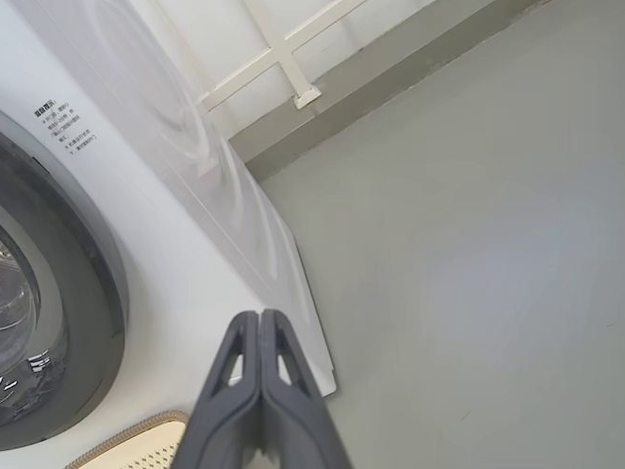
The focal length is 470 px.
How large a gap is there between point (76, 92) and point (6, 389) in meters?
0.34

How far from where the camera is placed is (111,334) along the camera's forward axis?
1.402ft

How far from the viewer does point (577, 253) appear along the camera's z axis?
610 millimetres

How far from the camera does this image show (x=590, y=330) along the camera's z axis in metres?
0.53

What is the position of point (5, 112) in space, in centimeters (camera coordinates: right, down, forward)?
(-24.6, -9.9, 34.3)

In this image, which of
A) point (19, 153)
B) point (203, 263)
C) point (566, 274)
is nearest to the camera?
point (19, 153)

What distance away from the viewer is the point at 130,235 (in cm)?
42.0

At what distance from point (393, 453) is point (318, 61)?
3.337 feet

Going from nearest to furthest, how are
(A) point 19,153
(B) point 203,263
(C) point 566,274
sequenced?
(A) point 19,153 < (B) point 203,263 < (C) point 566,274

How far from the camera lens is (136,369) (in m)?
0.51

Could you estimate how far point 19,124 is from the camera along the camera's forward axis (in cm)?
35.0

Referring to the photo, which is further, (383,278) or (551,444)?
(383,278)

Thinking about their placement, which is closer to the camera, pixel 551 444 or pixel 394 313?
pixel 551 444

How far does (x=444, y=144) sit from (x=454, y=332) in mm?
458

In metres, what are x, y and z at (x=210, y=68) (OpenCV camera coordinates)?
(-0.250, -0.408, 1.129)

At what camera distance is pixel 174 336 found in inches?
19.54

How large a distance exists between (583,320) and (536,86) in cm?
55.1

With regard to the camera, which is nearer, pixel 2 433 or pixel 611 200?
pixel 2 433

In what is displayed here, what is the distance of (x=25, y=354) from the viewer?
1.479 ft

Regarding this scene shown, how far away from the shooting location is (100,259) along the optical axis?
0.39 m

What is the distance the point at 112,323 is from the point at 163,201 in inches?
5.05

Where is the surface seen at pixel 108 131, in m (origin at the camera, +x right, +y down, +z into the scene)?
(-0.168, -0.086, 0.368)

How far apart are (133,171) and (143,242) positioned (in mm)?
73
